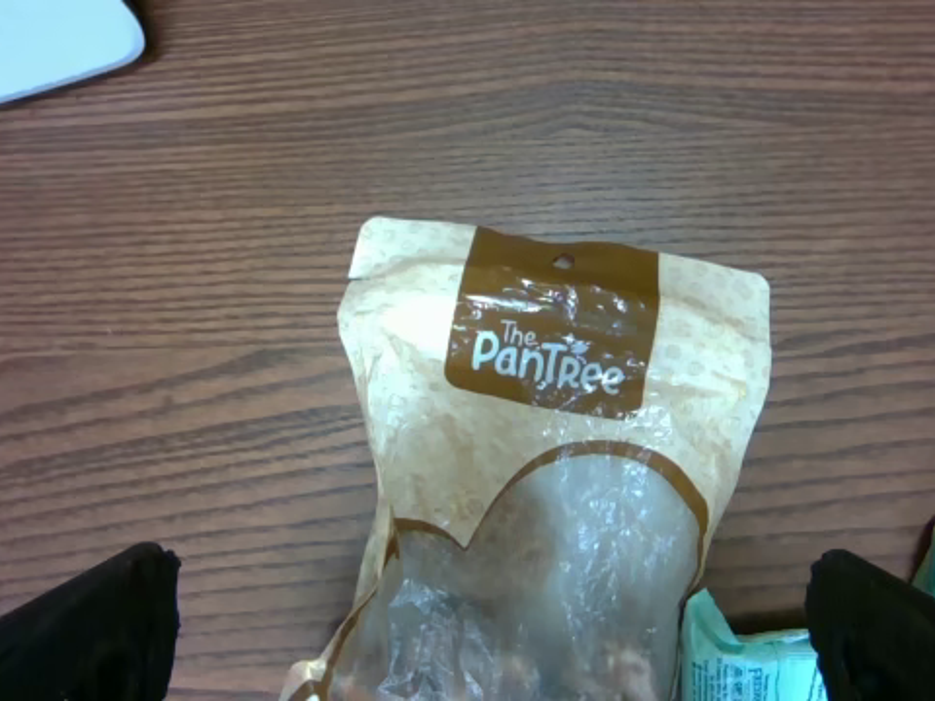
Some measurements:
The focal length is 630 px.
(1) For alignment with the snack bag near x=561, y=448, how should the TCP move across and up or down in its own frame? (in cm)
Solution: It's 1.8 centimeters right and 4.9 centimeters down.
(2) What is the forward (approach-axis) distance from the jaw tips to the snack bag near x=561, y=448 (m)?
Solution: Estimated 0.110 meters.
